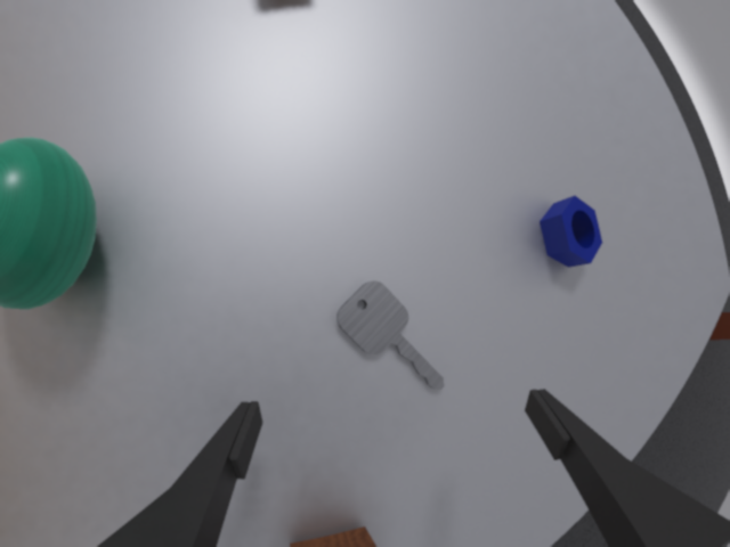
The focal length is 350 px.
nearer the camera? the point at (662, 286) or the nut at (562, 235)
the nut at (562, 235)
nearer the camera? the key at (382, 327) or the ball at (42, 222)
the ball
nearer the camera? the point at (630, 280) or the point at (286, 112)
the point at (286, 112)
